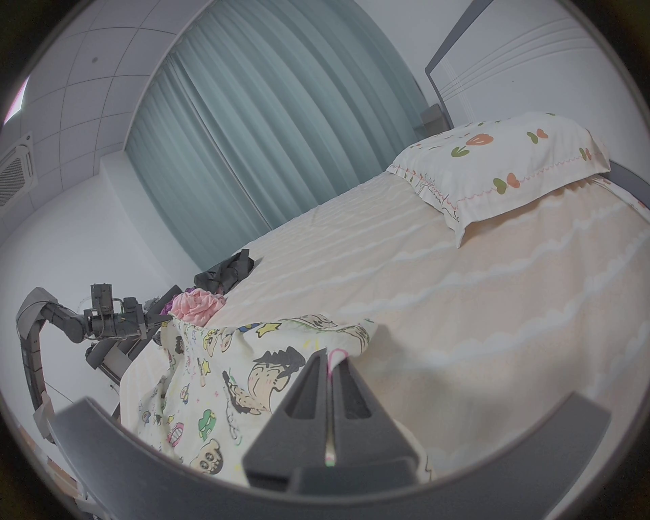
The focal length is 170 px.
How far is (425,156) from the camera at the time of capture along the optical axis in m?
0.363

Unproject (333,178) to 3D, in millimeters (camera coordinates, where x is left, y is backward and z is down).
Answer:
(-71, -1309, -646)

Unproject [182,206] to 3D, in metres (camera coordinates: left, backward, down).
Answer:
(1.808, -1.782, -0.689)

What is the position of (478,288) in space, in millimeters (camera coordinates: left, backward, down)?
(-150, -136, 28)

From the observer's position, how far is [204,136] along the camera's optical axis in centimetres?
127.3

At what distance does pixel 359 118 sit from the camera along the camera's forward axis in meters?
1.043

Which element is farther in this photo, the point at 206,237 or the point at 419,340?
the point at 206,237

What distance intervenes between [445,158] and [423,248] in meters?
0.177

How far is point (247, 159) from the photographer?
1348mm

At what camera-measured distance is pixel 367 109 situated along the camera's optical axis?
0.999 m

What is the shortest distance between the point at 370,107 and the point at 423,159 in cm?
104.8

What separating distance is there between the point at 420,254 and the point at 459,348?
0.143 metres

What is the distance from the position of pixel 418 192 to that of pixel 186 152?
223.5 centimetres

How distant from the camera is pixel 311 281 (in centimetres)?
33.6

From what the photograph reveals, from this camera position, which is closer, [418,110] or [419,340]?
[419,340]

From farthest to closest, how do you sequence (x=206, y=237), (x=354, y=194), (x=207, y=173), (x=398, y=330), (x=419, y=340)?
(x=206, y=237) → (x=207, y=173) → (x=354, y=194) → (x=398, y=330) → (x=419, y=340)

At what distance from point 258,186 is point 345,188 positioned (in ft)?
2.561

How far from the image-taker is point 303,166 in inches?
51.19

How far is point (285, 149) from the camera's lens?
49.24 inches

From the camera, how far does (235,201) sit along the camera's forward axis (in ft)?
5.238

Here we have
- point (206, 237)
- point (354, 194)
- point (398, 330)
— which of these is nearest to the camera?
point (398, 330)

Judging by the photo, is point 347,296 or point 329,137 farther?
point 329,137

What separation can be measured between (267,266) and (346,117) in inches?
47.10
